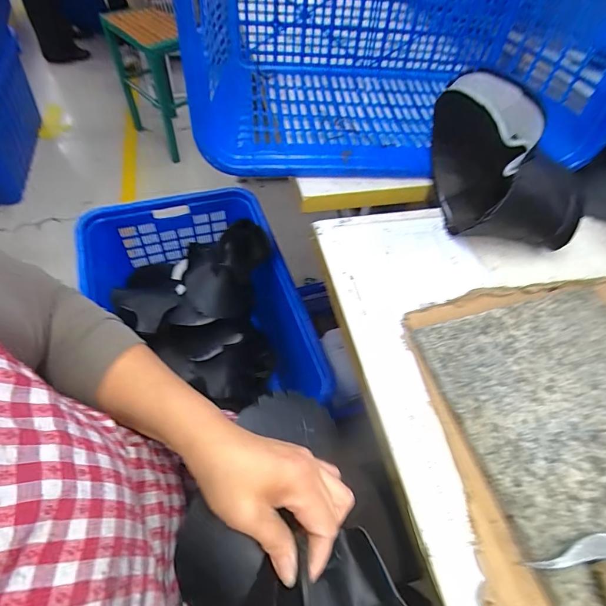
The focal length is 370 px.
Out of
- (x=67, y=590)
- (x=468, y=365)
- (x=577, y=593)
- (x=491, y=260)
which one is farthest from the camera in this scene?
(x=491, y=260)

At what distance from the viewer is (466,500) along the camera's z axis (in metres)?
0.385

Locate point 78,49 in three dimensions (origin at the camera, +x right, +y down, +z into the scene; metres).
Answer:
(-1.308, -1.480, 2.139)

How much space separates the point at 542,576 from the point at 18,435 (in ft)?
1.432

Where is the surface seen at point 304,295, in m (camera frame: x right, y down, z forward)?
(0.005, -0.025, 1.160)

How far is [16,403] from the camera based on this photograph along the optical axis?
19.4cm

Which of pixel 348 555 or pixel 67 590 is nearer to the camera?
pixel 67 590

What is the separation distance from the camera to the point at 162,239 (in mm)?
1184

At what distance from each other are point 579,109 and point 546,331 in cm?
50.6

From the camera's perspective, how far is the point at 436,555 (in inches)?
14.23

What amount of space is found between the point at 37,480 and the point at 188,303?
0.839 meters

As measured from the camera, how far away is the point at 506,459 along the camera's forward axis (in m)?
0.393

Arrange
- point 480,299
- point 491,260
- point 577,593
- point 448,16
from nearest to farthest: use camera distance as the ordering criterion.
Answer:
point 577,593 → point 480,299 → point 491,260 → point 448,16

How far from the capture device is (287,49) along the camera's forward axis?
854mm

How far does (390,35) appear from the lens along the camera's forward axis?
0.858 meters

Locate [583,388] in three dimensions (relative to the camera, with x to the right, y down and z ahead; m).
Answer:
(0.344, 0.105, 0.450)

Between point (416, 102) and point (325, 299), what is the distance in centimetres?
60.3

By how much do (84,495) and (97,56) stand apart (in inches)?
101.15

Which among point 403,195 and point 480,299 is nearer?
point 480,299

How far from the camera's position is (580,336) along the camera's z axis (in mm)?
493

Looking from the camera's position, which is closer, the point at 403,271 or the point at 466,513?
the point at 466,513

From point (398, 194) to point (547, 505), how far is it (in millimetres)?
525

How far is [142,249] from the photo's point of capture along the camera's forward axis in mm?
1184
